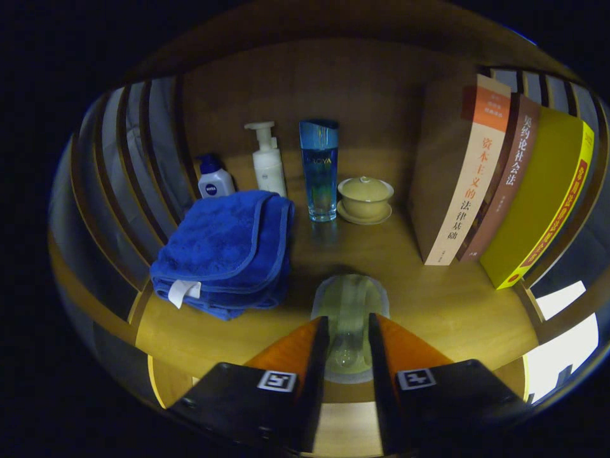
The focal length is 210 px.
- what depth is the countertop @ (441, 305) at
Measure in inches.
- approximately 7.3 inches
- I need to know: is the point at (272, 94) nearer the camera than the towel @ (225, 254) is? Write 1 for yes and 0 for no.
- 0
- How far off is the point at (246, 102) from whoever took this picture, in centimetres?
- approximately 26.6 centimetres
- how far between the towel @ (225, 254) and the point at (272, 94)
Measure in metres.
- approximately 0.272 metres
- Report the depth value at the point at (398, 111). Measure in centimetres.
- approximately 24.8 centimetres
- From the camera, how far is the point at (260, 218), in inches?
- approximately 9.0 inches
